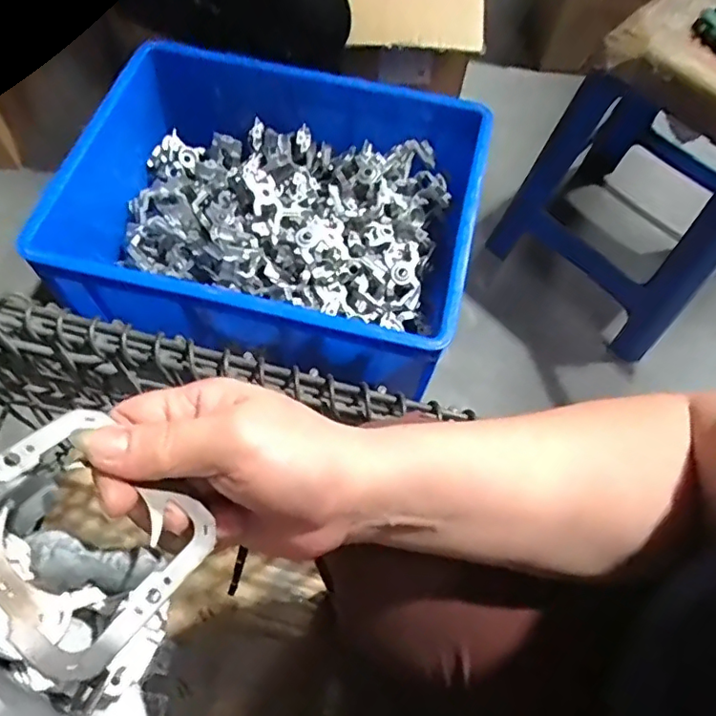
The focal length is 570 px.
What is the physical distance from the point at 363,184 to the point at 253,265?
208mm

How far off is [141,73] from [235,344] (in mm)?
431

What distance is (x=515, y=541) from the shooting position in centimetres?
26.1

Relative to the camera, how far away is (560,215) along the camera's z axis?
3.966ft

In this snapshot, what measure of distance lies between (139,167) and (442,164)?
0.47 meters

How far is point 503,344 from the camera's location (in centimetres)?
96.2

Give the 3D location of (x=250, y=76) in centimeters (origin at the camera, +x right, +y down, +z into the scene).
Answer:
(-16.5, -43.1, 88.3)

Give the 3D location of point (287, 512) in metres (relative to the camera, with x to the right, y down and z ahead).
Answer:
(-0.027, 0.059, 0.218)

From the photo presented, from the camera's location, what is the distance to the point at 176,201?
2.872ft

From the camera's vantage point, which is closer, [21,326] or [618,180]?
[21,326]

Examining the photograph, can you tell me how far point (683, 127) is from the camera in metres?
0.68

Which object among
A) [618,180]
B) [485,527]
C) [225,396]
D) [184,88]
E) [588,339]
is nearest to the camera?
[225,396]

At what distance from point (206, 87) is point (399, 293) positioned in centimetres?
45.2

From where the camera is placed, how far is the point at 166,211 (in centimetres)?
87.5

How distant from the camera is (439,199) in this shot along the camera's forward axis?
0.81 m

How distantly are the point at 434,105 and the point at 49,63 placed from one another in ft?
2.85

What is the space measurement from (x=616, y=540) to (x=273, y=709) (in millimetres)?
495

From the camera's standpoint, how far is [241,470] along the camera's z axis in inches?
8.16

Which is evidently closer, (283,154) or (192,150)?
(283,154)

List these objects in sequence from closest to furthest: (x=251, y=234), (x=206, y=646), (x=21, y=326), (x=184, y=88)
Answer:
(x=21, y=326) → (x=206, y=646) → (x=251, y=234) → (x=184, y=88)

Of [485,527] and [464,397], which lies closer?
[485,527]

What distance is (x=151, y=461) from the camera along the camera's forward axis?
206 millimetres

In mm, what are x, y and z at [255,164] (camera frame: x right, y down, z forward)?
(-149, -280, 834)
